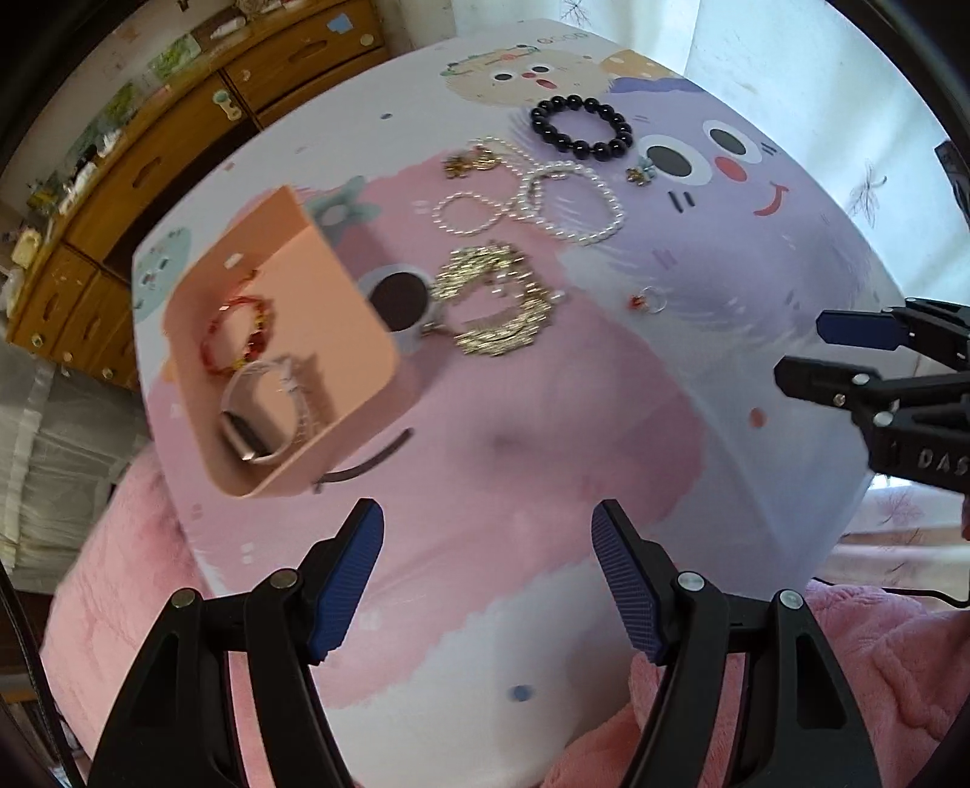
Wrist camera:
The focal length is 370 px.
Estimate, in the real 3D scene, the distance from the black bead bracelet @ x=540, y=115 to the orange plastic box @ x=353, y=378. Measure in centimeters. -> 25.7 centimetres.
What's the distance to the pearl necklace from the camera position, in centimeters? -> 21.5 centimetres.
